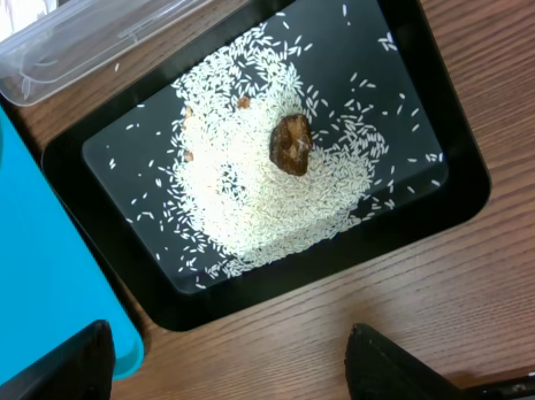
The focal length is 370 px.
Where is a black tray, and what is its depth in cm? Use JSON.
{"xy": [181, 306], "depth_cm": 34.1}
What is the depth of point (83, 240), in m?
0.333
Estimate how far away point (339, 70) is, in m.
0.255
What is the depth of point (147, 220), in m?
0.325
